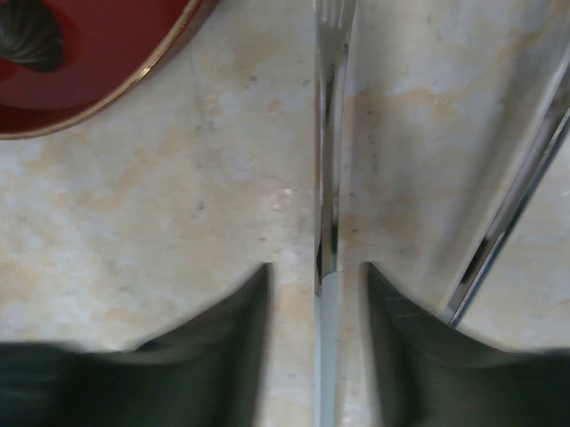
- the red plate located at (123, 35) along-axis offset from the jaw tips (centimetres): 7.9
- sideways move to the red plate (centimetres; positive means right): -8.1
